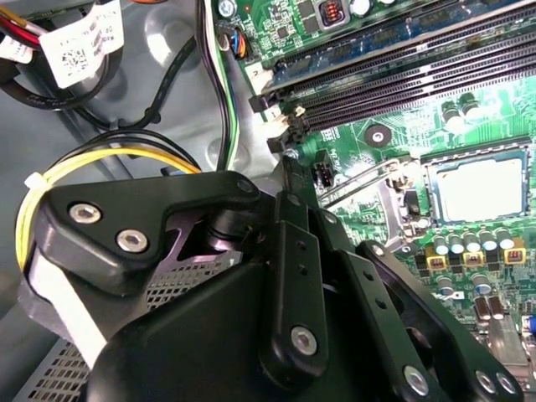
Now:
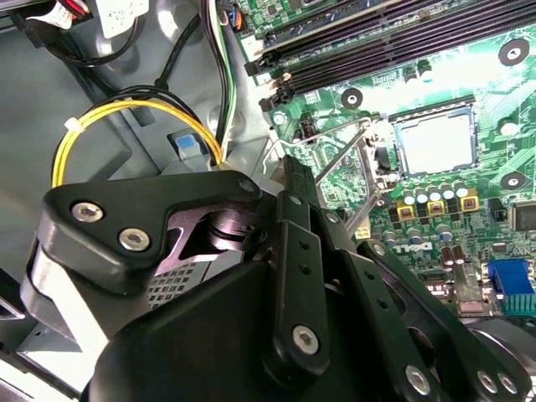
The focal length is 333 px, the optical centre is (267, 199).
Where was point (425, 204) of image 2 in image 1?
[460, 254]
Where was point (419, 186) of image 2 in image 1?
[453, 233]
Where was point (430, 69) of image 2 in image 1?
[477, 106]
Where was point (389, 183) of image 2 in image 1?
[417, 230]
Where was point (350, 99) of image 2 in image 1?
[375, 136]
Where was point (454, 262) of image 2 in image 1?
[491, 317]
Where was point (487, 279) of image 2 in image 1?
[528, 333]
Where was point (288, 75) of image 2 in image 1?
[302, 110]
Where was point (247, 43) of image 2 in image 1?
[252, 71]
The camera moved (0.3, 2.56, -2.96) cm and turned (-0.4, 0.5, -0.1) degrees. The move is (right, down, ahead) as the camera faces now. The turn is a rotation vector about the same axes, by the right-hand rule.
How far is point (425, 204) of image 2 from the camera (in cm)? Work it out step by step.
Match in image 1: (460, 254)
Lens distortion: small
Corrected for the turn = (460, 254) rotated by (0.4, -0.5, 0.1) degrees = (456, 252)
Parallax in y = 252 - 204 = 48 px
Pixels from centre = 252 - 199 = 53 px
Depth = (focal length × move down - pixels from centre × move ahead) / parallax = (333 × 2.56 - 53 × (-2.96)) / 48 = (852.48 - (-156.88)) / 48 = 1009.36 / 48 = 21.0 cm
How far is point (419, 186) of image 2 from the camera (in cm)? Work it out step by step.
Match in image 1: (453, 233)
Lens distortion: small
Corrected for the turn = (453, 233) rotated by (0.4, -0.5, 0.1) degrees = (449, 231)
Parallax in y = 231 - 186 = 45 px
Pixels from centre = 231 - 199 = 32 px
Depth = (focal length × move down - pixels from centre × move ahead) / parallax = (333 × 2.56 - 32 × (-2.96)) / 45 = (852.48 - (-94.72)) / 45 = 947.2 / 45 = 21.0 cm
